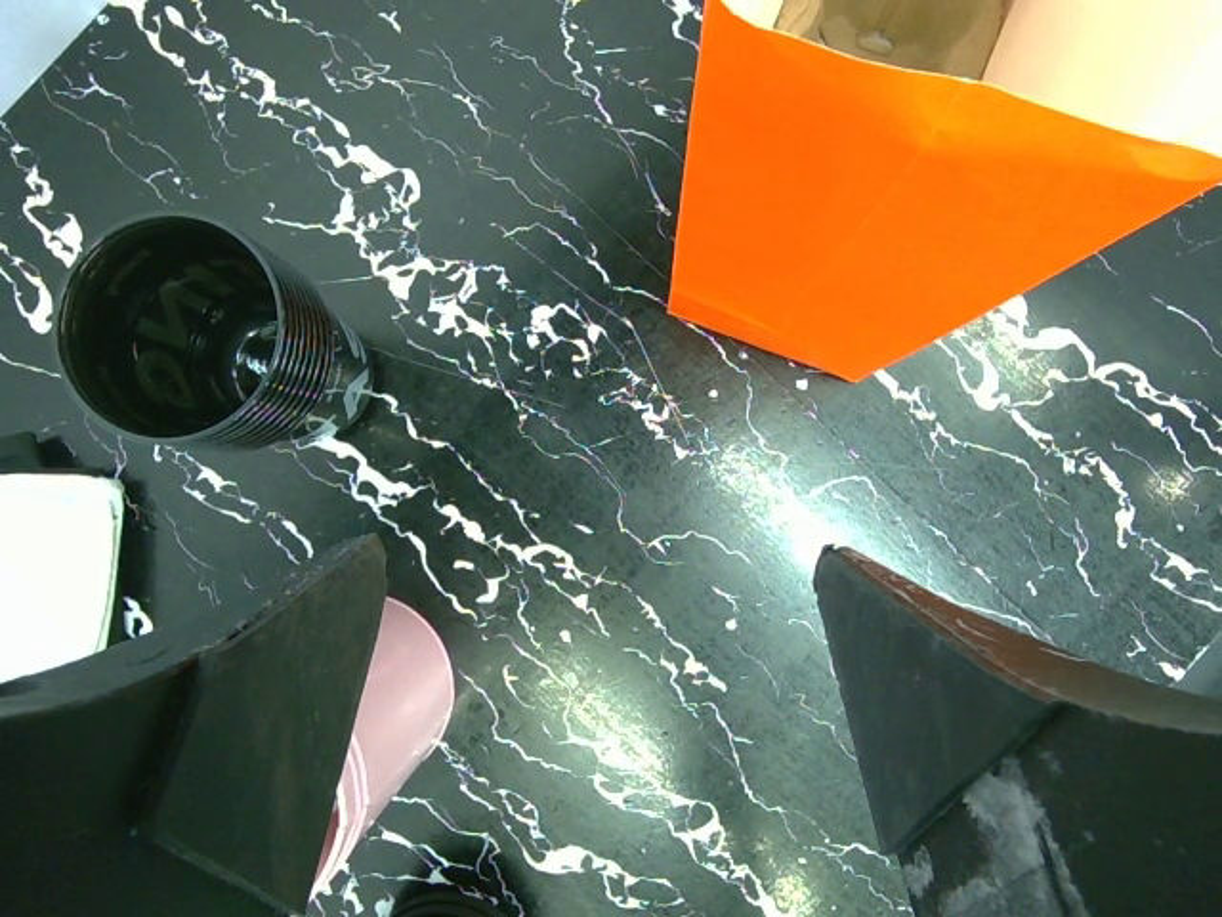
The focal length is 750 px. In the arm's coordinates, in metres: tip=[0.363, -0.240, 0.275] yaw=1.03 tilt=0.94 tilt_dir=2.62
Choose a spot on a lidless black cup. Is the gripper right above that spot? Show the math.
Lidless black cup: at (197, 339)
Spot straight below the gripper: (621, 537)
Offset right in the image ≈ -0.199 m
Offset up in the image ≈ 0.092 m
Image right, in the arm's axes = (cos(yaw), sin(yaw)) = (cos(1.03), sin(1.03)) = (0.515, 0.857)
Image up, in the arm's axes = (-sin(yaw), cos(yaw)) = (-0.857, 0.515)
Move = offset right × image right + offset up × image up = -0.199 × (0.515, 0.857) + 0.092 × (-0.857, 0.515) = (-0.181, -0.123) m
Target = tip + move = (0.363, -0.240) + (-0.181, -0.123) = (0.182, -0.363) m
Length of the move = √((-0.181)² + (-0.123)²) = 0.219 m
Lined up (within 0.02 m)? 0.219 ≥ 0.02, so no
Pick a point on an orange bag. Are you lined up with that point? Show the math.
Orange bag: at (871, 205)
Spot straight below the gripper: (621, 537)
Offset right in the image ≈ 0.069 m
Offset up in the image ≈ 0.093 m
Image right, in the arm's axes = (cos(yaw), sin(yaw)) = (cos(1.03), sin(1.03)) = (0.515, 0.857)
Image up, in the arm's axes = (-sin(yaw), cos(yaw)) = (-0.857, 0.515)
Move = offset right × image right + offset up × image up = 0.069 × (0.515, 0.857) + 0.093 × (-0.857, 0.515) = (-0.044, 0.107) m
Target = tip + move = (0.363, -0.240) + (-0.044, 0.107) = (0.319, -0.133) m
Length of the move = √((-0.044)² + 0.107²) = 0.116 m
Lined up (within 0.02 m)? 0.116 ≥ 0.02, so no
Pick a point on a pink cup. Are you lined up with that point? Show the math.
Pink cup: at (405, 707)
Spot straight below the gripper: (621, 537)
Offset right in the image ≈ -0.096 m
Offset up in the image ≈ -0.077 m
Image right, in the arm's axes = (cos(yaw), sin(yaw)) = (cos(1.03), sin(1.03)) = (0.515, 0.857)
Image up, in the arm's axes = (-sin(yaw), cos(yaw)) = (-0.857, 0.515)
Move = offset right × image right + offset up × image up = -0.096 × (0.515, 0.857) + (-0.077) × (-0.857, 0.515) = (0.017, -0.122) m
Target = tip + move = (0.363, -0.240) + (0.017, -0.122) = (0.380, -0.362) m
Length of the move = √(0.017² + (-0.122)²) = 0.123 m
Lined up (within 0.02 m)? 0.123 ≥ 0.02, so no
